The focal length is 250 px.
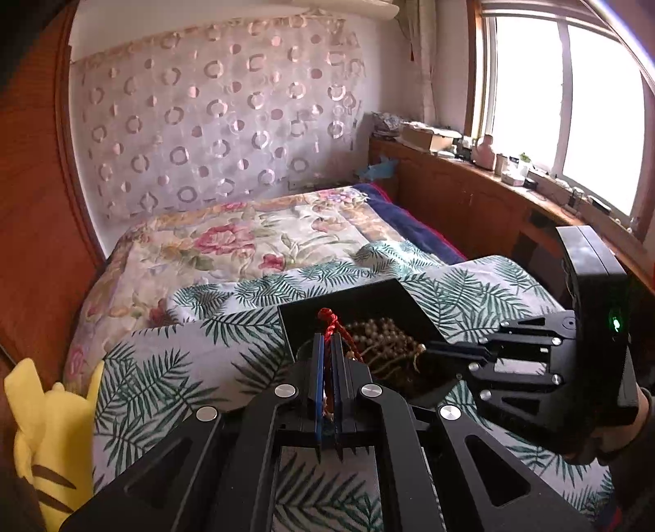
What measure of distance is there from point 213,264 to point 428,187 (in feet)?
4.734

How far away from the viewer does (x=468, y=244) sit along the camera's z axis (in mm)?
1392

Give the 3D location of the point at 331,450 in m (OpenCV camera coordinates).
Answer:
(0.003, 0.143, 0.174)

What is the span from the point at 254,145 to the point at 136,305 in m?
1.529

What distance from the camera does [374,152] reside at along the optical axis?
77.54 inches

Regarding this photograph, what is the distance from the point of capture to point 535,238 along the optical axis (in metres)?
0.943

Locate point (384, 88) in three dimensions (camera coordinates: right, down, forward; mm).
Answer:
(502, -1668, 1701)

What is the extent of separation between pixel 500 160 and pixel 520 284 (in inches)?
52.84

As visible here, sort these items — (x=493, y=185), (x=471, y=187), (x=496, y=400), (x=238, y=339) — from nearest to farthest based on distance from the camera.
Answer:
(x=496, y=400), (x=238, y=339), (x=493, y=185), (x=471, y=187)

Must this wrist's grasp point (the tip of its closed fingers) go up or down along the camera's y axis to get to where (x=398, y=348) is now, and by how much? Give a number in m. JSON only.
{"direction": "down", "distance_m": 0.033}

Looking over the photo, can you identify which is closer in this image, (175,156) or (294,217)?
(294,217)

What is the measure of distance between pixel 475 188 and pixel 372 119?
1.177 meters

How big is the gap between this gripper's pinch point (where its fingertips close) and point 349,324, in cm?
13.4

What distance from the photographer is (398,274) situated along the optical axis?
2.247 feet

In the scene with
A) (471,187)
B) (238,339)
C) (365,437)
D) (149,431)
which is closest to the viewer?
(365,437)

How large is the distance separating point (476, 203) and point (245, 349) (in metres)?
1.474

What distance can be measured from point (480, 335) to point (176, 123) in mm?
2020

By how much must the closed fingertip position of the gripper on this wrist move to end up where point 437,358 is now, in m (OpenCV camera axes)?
(0.086, 0.027, 0.044)

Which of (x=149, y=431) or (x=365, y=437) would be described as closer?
(x=365, y=437)

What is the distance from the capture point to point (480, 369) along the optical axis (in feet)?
0.453

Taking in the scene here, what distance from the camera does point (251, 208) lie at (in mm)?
1222

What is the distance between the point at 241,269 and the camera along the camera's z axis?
0.808m

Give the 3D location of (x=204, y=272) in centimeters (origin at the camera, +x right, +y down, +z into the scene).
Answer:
(-41.9, -2.1, 79.3)

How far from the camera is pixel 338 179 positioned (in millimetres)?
2079

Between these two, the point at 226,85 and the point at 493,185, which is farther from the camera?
the point at 226,85

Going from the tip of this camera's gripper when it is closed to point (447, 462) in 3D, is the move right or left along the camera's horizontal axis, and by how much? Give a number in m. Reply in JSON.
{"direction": "right", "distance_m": 0.032}

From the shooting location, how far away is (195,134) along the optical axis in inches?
55.93
